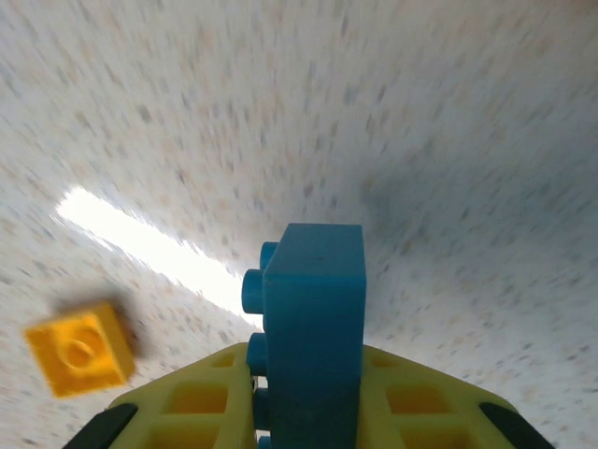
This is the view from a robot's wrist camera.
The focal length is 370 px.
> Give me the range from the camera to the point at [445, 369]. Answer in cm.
It's about 14.3cm away.
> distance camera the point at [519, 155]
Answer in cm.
12.2cm from the camera.
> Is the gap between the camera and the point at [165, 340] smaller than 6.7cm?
No
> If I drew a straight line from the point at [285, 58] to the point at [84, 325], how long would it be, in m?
I get 0.122m.
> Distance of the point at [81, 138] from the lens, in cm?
13.0cm or so.
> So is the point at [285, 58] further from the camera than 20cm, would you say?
No
